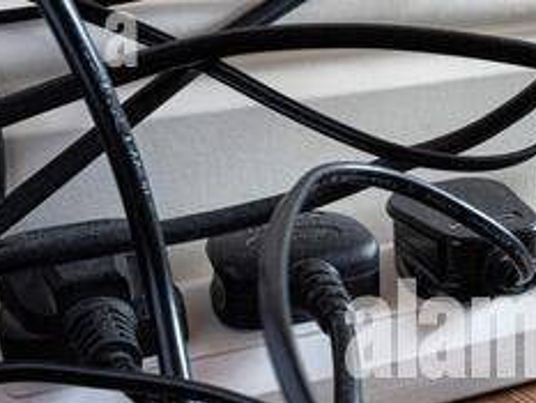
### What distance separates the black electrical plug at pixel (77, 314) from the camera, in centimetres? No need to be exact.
45 cm

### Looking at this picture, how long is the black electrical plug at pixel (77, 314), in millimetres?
50 mm

